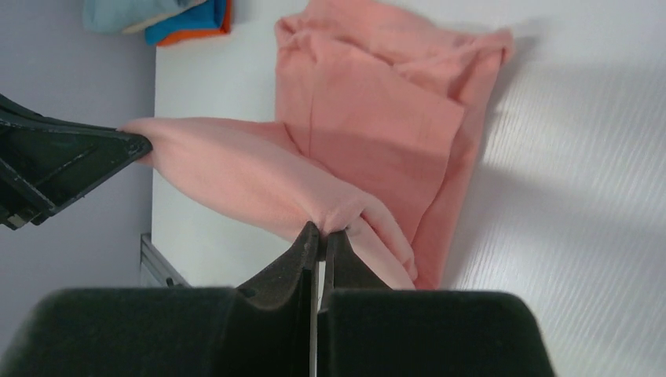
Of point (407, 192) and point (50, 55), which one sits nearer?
point (407, 192)

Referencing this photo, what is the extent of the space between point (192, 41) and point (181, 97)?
9.7cm

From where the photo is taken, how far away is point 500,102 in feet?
0.781

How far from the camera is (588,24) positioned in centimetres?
20.2

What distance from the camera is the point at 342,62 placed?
12.19 inches

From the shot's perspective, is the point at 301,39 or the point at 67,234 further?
the point at 67,234

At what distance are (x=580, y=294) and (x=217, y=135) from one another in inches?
10.25

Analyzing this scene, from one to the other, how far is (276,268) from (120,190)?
2.463 feet

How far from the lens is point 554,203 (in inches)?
8.72

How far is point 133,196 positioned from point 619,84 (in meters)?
0.807

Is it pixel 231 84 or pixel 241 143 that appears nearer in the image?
pixel 241 143

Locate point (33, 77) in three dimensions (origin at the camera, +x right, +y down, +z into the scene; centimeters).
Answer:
(-50.2, -18.0, 55.4)

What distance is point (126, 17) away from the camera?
1.468ft

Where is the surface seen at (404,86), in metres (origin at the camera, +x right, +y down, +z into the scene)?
(0.051, -0.079, 0.266)

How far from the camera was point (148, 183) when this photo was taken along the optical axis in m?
0.738

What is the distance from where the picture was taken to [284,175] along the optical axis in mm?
180

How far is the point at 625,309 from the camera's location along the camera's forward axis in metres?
0.202
